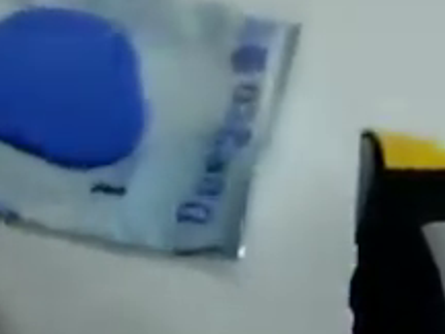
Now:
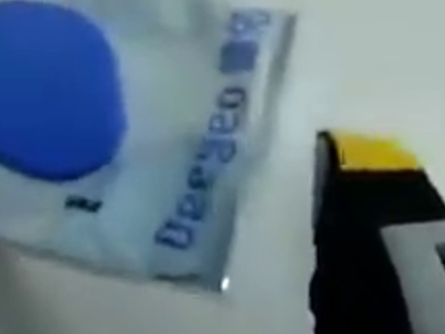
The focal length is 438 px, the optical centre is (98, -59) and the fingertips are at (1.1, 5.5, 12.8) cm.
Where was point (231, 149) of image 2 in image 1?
[245, 137]
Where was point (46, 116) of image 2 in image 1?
[74, 110]
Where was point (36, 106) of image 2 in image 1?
[64, 101]
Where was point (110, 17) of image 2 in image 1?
[133, 24]
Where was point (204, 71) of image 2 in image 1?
[219, 71]
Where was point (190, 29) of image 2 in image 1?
[204, 36]
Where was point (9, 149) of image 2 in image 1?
[37, 141]
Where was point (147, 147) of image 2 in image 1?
[167, 138]
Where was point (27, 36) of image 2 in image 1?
[54, 40]
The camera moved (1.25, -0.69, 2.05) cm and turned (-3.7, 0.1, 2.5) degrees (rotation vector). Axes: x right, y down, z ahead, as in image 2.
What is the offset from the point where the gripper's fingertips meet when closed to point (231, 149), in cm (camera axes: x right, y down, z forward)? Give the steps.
In image 1: (245, 137)
Lens distortion: noticeable, but triangulation still works here
Without the rotation = (245, 137) rotated by (3.7, -0.1, -2.5) degrees = (248, 98)
Shift in y = 98 - 149 = -51 px
Pixels from centre = 98 - (-59) = 157 px
Depth = (focal length · move down - pixels from centre · move ahead) / shift = (438 · (-0.69) - 157 · 2.05) / (-51) = (-302.22 - 321.85) / (-51) = -624.07 / (-51) = 12.2 cm
Right of the camera ≈ 4.2 cm
Down from the camera ≈ 6.5 cm
From the fingertips = (right, down, depth) - fingertips = (4.2, 6.5, 12.2) - (1.1, 5.5, 12.8) = (3.1, 1.0, -0.6) cm
Between the fingers? maybe
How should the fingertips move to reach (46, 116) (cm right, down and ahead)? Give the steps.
In image 1: (74, 110)
Lens distortion: noticeable, but triangulation still works here
Without the rotation = (74, 110) rotated by (3.7, -0.1, -2.5) degrees = (80, 79)
Shift in y = 79 - 116 = -37 px
Pixels from centre = 79 - (-59) = 138 px
Depth = (focal length · move down - pixels from centre · move ahead) / shift = (438 · (-0.69) - 138 · 2.05) / (-37) = (-302.22 - 282.9) / (-37) = -585.12 / (-37) = 15.8 cm
Right of the camera ≈ -2.0 cm
Down from the camera ≈ 6.7 cm
From the fingertips = (right, down, depth) - fingertips = (-2.0, 6.7, 15.8) - (1.1, 5.5, 12.8) = (-3.1, 1.2, 3.0) cm
Between the fingers? no
